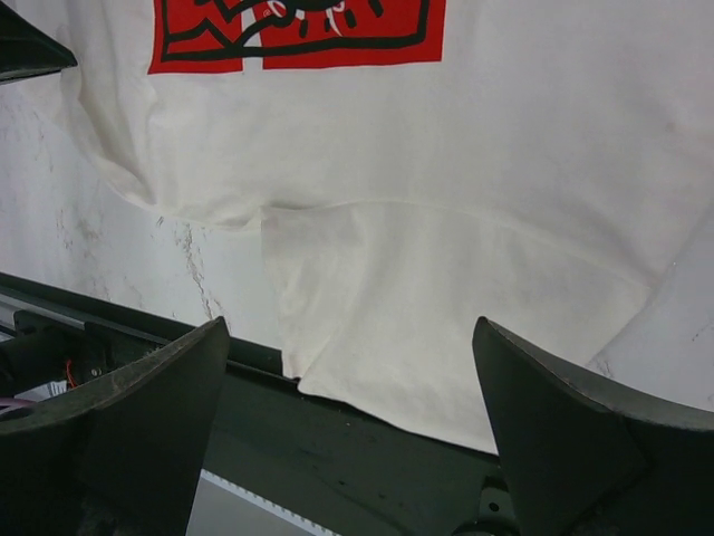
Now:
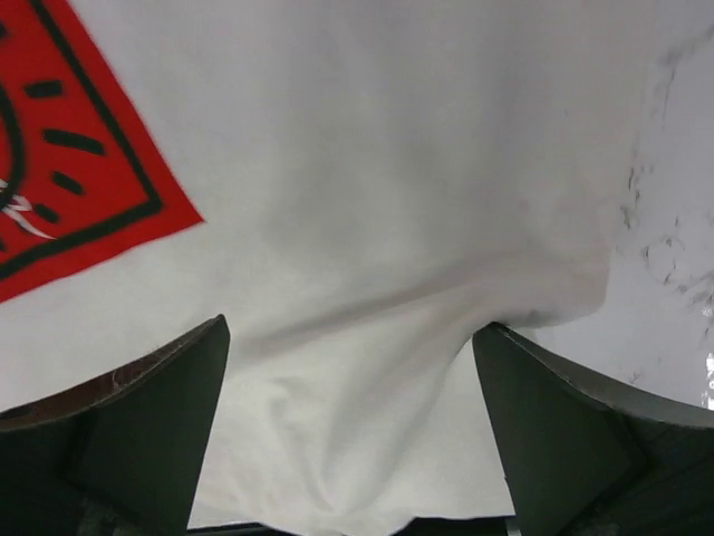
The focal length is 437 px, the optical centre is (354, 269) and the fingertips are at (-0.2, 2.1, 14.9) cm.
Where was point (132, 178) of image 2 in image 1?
[415, 13]
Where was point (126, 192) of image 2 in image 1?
[406, 22]
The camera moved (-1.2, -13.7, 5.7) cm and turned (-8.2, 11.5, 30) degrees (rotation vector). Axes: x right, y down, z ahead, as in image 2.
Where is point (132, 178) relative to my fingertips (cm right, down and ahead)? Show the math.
Same point in image 1: (415, 13)
Lens distortion: small
With the camera's turn undone = (415, 13) rotated by (8.2, -11.5, -30) degrees = (161, -56)
Parallax in y = -56 - 178 = -234 px
Pixels from centre = -56 - 269 = -325 px
Depth = (focal length × move down - pixels from centre × move ahead) / parallax = (437 × (-13.7) - (-325) × 5.7) / (-234) = (-5986.9 - (-1852.5)) / (-234) = -4134.4 / (-234) = 17.7 cm
Right of the camera = (x - centre x) × depth / focal length = (132 - 354) × 17.7 / 437 = -9.0 cm
Down from the camera = (y - centre y) × depth / focal length = (178 - 269) × 17.7 / 437 = -3.7 cm
Offset = (right, down, depth) - fingertips = (-9.0, -3.7, 17.7) - (-0.2, 2.1, 14.9) = (-8.8, -5.8, 2.8) cm
Between the fingers? no
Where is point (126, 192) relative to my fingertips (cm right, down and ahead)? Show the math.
Same point in image 1: (406, 22)
Lens distortion: small
With the camera's turn undone = (406, 22) rotated by (8.2, -11.5, -30) degrees = (158, -42)
Parallax in y = -42 - 192 = -234 px
Pixels from centre = -42 - 269 = -311 px
Depth = (focal length × move down - pixels from centre × move ahead) / parallax = (437 × (-13.7) - (-311) × 5.7) / (-234) = (-5986.9 - (-1772.7)) / (-234) = -4214.2 / (-234) = 18.0 cm
Right of the camera = (x - centre x) × depth / focal length = (126 - 354) × 18.0 / 437 = -9.4 cm
Down from the camera = (y - centre y) × depth / focal length = (192 - 269) × 18.0 / 437 = -3.2 cm
Offset = (right, down, depth) - fingertips = (-9.4, -3.2, 18.0) - (-0.2, 2.1, 14.9) = (-9.2, -5.3, 3.1) cm
Between the fingers? no
